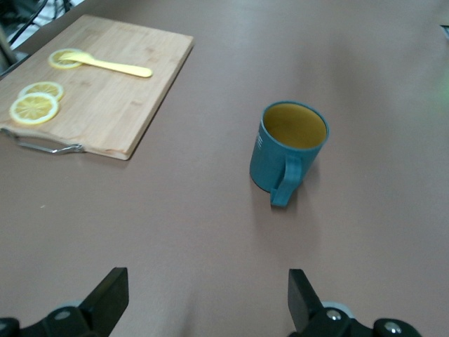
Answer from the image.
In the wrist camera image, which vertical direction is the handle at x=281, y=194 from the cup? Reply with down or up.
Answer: down
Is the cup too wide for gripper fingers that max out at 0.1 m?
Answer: No.
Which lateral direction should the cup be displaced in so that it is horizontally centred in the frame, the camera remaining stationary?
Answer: left
